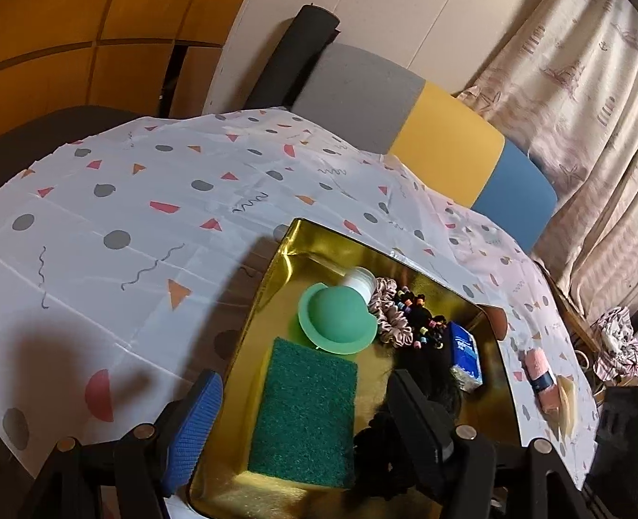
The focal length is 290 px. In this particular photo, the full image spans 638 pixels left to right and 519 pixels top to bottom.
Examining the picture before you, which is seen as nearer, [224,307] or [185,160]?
[224,307]

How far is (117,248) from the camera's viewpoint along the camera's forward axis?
9.20 inches

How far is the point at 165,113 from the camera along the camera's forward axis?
95.5 cm

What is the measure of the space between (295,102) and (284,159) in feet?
1.871

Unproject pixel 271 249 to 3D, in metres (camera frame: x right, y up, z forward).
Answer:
(-0.053, 0.011, 0.325)

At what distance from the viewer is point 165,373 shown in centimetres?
17.3

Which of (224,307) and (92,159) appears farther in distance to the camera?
(92,159)

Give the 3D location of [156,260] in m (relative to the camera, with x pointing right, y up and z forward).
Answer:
(-0.153, 0.002, 0.245)

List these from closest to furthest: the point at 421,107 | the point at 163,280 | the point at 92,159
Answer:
the point at 163,280 < the point at 92,159 < the point at 421,107

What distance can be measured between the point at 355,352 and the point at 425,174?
2.980ft

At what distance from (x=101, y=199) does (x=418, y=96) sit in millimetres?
1012

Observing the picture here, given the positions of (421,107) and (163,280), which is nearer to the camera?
(163,280)

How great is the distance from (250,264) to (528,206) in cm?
117.8

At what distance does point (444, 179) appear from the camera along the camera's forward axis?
0.971 metres

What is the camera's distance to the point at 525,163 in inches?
36.30

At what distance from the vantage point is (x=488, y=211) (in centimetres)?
98.9

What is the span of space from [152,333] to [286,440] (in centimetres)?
12.9

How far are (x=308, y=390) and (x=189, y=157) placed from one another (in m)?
0.402

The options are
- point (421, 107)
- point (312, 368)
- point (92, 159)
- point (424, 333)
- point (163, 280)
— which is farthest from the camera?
point (421, 107)

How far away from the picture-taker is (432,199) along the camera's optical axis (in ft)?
3.051

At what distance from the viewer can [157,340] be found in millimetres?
189

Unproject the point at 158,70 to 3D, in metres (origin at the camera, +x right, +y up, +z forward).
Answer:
(-0.557, 0.710, 0.766)

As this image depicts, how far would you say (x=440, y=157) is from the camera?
94.5 centimetres
